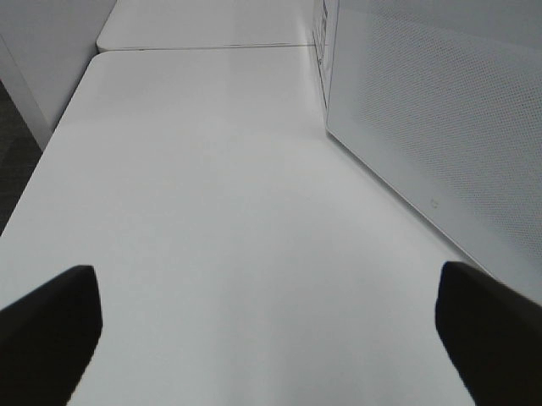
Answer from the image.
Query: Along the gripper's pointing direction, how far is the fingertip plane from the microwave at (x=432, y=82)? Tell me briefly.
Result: About 0.210 m.
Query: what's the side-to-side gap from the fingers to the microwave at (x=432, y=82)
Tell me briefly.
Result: Roughly 0.122 m to the right.
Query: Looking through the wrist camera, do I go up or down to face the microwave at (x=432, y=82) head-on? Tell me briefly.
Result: Move up in the image.
